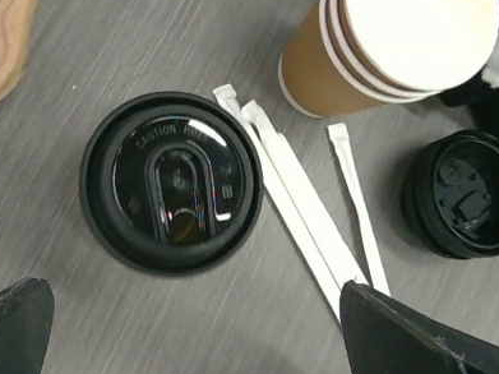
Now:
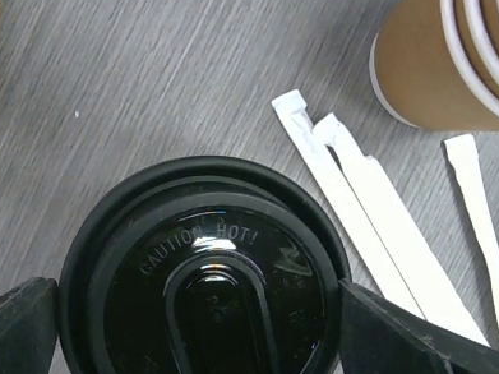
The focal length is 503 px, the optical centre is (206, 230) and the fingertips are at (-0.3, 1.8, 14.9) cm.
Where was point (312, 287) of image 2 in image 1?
[236, 172]
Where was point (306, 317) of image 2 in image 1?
[232, 191]
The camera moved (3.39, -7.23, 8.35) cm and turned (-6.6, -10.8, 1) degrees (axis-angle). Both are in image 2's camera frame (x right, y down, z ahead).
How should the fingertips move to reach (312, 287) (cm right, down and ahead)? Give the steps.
Match in image 1: (236, 172)
Lens distortion: small
Corrected for the turn = (236, 172) rotated by (6.6, 10.8, -1) degrees = (334, 108)
Parallax in y = 108 − 287 = -179 px
Pixels from centre = 108 − 230 = -122 px
Depth = (focal length × move down − pixels from centre × move ahead) ÷ parallax = (503 × (-7.23) − (-122) × 8.35) ÷ (-179) = (-3636.69 − (-1018.7)) ÷ (-179) = -2617.99 ÷ (-179) = 14.6 cm
Right of the camera = (x − centre x) × depth ÷ focal length = (312 − 206) × 14.6 ÷ 503 = 3.1 cm
Down from the camera = (y − centre y) × depth ÷ focal length = (287 − 230) × 14.6 ÷ 503 = 1.7 cm
Offset = (right, down, depth) − fingertips = (3.1, 1.7, 14.6) − (-0.3, 1.8, 14.9) = (3.4, -0.1, -0.3) cm
If I closed now, would that point be between the fingertips? maybe
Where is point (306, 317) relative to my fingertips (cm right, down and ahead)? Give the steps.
Match in image 1: (232, 191)
Lens distortion: small
Corrected for the turn = (232, 191) rotated by (6.6, 10.8, -1) degrees = (329, 128)
Parallax in y = 128 − 317 = -189 px
Pixels from centre = 128 − 230 = -102 px
Depth = (focal length × move down − pixels from centre × move ahead) ÷ parallax = (503 × (-7.23) − (-102) × 8.35) ÷ (-189) = (-3636.69 − (-851.7)) ÷ (-189) = -2784.99 ÷ (-189) = 14.7 cm
Right of the camera = (x − centre x) × depth ÷ focal length = (306 − 206) × 14.7 ÷ 503 = 2.9 cm
Down from the camera = (y − centre y) × depth ÷ focal length = (317 − 230) × 14.7 ÷ 503 = 2.5 cm
Offset = (right, down, depth) − fingertips = (2.9, 2.5, 14.7) − (-0.3, 1.8, 14.9) = (3.2, 0.7, -0.2) cm
If I closed now, would that point be between the fingertips? maybe
